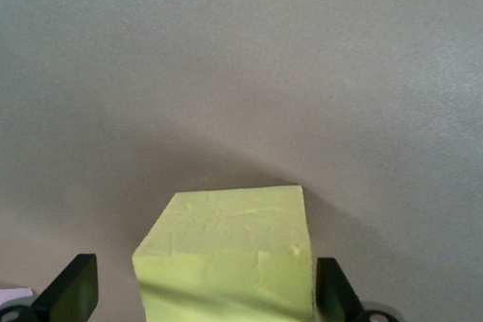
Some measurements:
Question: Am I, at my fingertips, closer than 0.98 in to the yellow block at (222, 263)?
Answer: no

